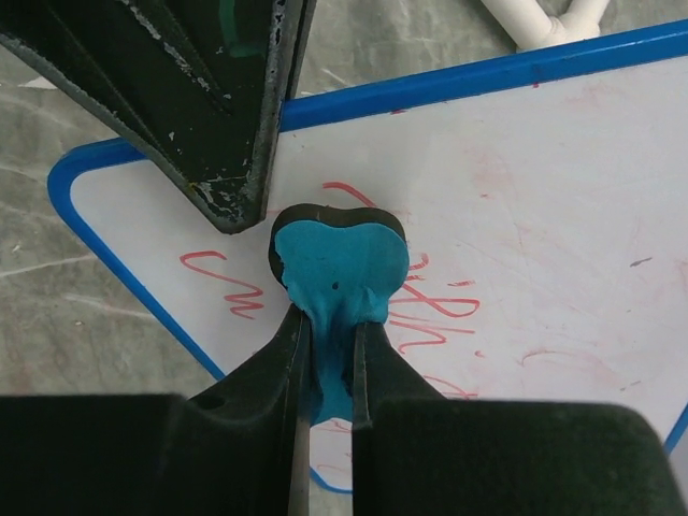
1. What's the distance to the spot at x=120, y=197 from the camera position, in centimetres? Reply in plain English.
12.7 centimetres, roughly.
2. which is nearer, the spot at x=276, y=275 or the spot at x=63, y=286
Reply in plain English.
The spot at x=276, y=275, by the look of it.
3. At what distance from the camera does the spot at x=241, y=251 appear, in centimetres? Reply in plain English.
That's 14.4 centimetres.
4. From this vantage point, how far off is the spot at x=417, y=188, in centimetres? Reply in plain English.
Its depth is about 12.3 centimetres.
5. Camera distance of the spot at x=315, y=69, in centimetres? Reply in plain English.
The depth is 26.9 centimetres.
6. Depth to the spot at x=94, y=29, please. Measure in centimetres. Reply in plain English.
8.9 centimetres from the camera.
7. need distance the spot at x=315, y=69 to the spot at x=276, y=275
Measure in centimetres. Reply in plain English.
They're about 17.9 centimetres apart.
